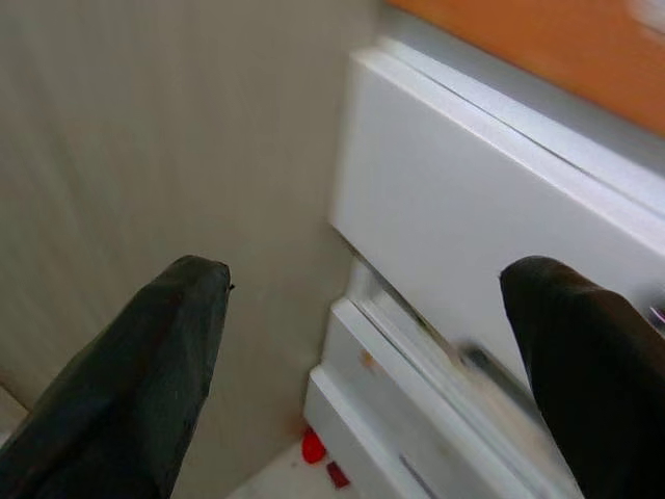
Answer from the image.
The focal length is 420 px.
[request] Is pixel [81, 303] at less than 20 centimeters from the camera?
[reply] no
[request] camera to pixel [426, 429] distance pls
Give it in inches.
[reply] Its depth is about 15.9 inches.
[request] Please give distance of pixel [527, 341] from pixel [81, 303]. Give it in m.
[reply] Straight line: 0.244 meters.
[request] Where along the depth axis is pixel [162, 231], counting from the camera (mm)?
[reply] 247 millimeters.
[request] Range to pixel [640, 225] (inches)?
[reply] Pixel [640, 225] sits about 6.9 inches away.
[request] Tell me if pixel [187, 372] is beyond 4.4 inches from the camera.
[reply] no
